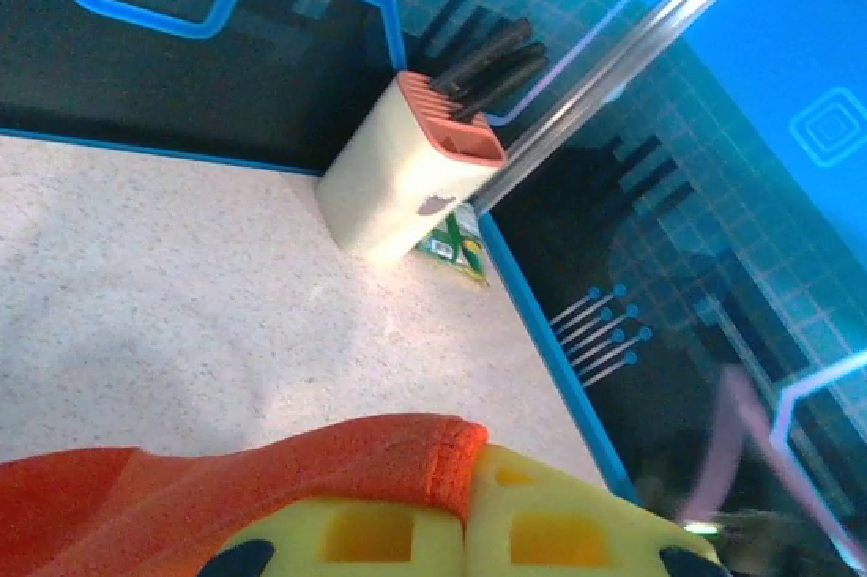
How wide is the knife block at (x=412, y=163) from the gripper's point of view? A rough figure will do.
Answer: approximately 0.15 metres
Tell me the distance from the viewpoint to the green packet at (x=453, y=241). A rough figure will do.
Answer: approximately 0.89 metres
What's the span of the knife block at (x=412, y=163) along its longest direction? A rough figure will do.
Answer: approximately 0.21 metres
